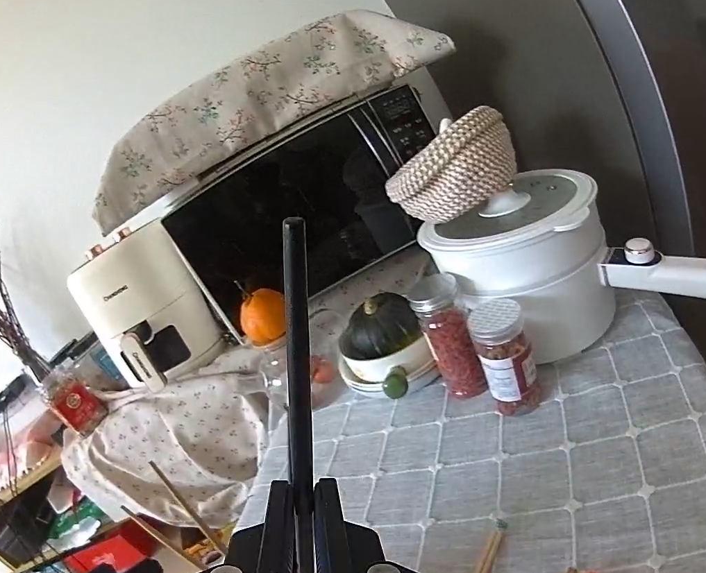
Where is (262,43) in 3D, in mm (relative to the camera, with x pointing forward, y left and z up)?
(856, 184, 572)

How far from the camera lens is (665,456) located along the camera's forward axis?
0.969ft

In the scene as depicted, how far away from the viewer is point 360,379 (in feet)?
1.88

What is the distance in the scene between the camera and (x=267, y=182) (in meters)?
0.63

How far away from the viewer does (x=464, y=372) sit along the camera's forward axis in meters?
0.49

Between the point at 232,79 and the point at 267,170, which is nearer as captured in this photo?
the point at 232,79

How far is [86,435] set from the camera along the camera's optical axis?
0.72 metres

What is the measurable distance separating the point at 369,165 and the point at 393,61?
0.573 feet

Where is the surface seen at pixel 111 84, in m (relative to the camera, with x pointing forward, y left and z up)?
(0.809, 0.530, 0.510)

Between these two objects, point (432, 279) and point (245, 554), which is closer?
point (245, 554)

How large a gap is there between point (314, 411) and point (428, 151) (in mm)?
404

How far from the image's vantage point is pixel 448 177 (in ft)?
1.50

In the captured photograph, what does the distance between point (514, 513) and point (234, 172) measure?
1.875 feet

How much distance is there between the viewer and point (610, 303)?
46.2 centimetres

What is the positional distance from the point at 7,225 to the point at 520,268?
1.11 metres

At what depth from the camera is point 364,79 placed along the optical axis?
59.0 cm

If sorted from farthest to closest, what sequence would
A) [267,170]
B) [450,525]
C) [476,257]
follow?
[267,170]
[476,257]
[450,525]

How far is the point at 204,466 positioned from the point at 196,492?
2.91 inches

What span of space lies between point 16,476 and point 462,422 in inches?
40.22

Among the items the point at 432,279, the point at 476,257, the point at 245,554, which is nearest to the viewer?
the point at 245,554

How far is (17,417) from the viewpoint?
85.9 cm

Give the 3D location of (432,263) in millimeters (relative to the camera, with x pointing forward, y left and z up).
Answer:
(741, -137, 42)

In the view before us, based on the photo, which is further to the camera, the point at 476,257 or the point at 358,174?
the point at 358,174
